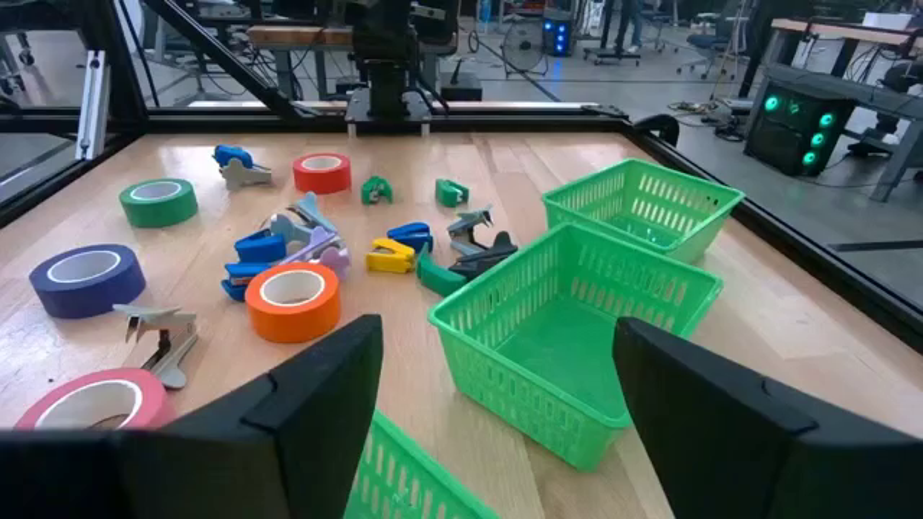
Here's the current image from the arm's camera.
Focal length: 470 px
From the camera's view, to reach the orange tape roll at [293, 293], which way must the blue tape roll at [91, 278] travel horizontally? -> right
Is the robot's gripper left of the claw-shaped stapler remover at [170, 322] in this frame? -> no
